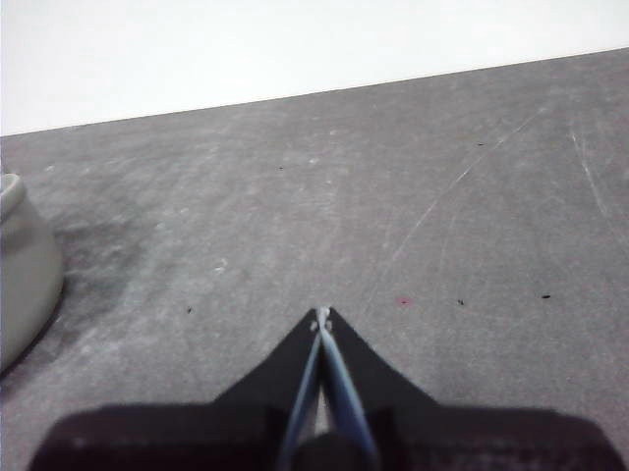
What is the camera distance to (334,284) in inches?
12.96

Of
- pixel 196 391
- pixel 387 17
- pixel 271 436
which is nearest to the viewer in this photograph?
pixel 271 436

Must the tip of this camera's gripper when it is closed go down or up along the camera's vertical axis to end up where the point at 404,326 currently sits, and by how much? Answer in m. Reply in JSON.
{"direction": "down", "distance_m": 0.033}

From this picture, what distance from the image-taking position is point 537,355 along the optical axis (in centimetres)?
24.9

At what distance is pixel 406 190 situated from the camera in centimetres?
42.4

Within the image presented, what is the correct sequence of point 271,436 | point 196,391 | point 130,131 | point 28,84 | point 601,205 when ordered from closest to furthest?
point 271,436 → point 196,391 → point 601,205 → point 130,131 → point 28,84

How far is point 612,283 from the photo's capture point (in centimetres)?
28.4

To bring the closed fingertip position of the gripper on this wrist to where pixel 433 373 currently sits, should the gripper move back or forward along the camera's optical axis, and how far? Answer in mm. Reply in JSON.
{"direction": "forward", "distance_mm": 117}

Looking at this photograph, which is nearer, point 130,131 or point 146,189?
point 146,189

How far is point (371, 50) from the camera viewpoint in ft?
2.329

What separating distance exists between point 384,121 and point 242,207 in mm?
245

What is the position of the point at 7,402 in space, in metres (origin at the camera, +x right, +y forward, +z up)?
(-0.203, 0.285, -0.109)

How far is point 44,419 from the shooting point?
0.882 ft

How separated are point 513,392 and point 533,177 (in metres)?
0.238

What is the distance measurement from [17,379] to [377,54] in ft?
2.096

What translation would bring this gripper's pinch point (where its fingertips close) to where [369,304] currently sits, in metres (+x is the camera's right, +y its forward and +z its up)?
(0.032, 0.171, -0.023)

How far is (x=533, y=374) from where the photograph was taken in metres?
0.240

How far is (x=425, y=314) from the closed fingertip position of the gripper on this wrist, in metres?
0.171

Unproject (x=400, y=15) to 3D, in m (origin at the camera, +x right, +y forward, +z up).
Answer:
(0.119, 0.678, 0.334)

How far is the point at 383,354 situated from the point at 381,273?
76 millimetres

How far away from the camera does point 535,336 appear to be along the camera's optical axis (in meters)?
0.260

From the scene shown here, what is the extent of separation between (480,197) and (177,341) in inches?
10.84

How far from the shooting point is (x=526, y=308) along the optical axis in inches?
10.97

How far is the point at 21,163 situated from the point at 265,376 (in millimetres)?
769

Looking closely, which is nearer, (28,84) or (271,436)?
(271,436)

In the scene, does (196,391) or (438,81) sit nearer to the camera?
(196,391)

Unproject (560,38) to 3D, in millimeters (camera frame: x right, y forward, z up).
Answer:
(362, 675, 297)
